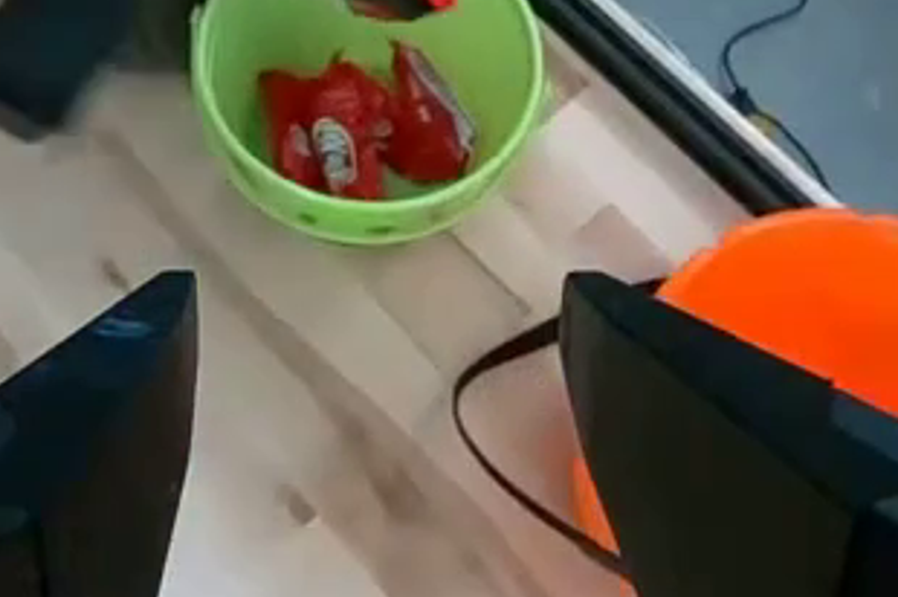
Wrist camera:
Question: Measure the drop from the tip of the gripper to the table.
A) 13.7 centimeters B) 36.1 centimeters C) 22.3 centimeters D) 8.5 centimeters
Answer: B) 36.1 centimeters

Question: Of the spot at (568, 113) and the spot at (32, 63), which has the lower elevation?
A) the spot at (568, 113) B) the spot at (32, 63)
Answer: A) the spot at (568, 113)

